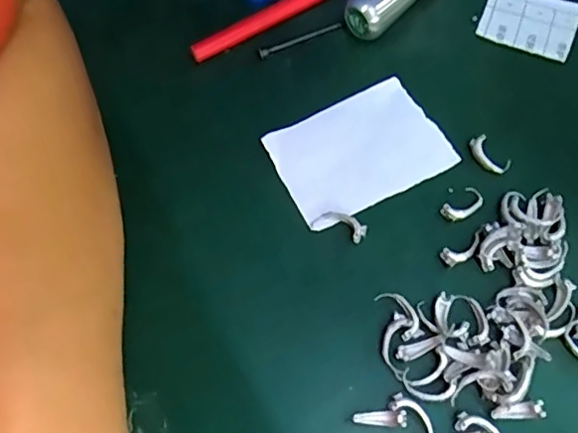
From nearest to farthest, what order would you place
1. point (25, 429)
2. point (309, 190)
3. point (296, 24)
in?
point (25, 429) < point (309, 190) < point (296, 24)

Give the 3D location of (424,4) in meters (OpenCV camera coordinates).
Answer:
(0.070, -0.110, 0.298)

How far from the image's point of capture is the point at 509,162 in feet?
0.851

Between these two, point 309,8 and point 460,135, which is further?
point 309,8

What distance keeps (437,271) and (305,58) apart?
0.123 m

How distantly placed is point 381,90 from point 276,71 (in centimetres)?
5.3

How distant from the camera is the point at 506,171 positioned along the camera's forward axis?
260mm

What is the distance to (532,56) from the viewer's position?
0.286 meters

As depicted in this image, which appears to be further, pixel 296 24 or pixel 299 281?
pixel 296 24

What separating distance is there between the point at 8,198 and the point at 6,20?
5.9cm

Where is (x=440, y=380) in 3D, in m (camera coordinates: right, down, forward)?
(0.059, 0.064, 0.225)

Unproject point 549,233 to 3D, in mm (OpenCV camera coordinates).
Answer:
(111, 7, 246)

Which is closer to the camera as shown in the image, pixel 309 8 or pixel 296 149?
pixel 296 149

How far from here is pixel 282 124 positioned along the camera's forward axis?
270mm

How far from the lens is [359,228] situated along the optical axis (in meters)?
0.248

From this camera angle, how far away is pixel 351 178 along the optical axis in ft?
0.849

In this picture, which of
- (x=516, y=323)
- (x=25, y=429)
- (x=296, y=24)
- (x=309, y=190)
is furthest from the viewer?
(x=296, y=24)

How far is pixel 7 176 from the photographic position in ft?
0.642

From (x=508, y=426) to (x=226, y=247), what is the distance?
0.444 feet

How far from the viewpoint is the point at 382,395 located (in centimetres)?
22.6

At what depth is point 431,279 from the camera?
0.244 meters

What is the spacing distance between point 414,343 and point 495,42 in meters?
0.159

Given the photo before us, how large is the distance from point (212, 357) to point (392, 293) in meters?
0.080
